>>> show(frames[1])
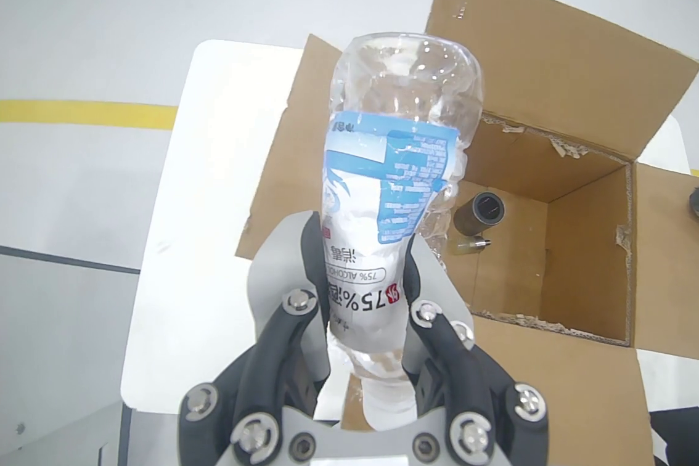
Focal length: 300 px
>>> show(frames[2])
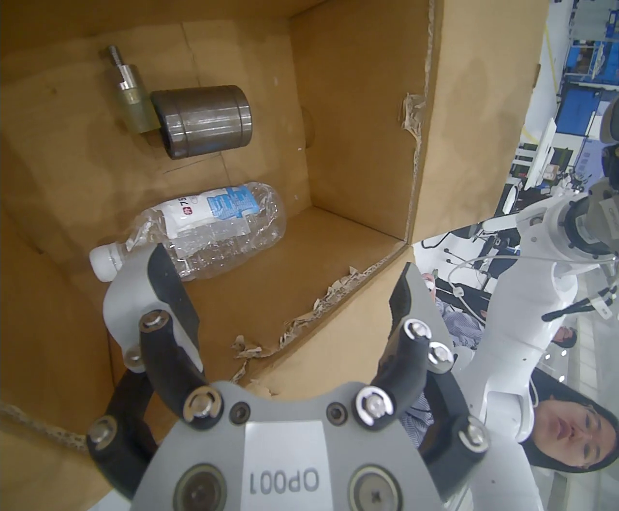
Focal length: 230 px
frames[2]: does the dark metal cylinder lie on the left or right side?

Left.

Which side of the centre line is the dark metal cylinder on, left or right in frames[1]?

Right.

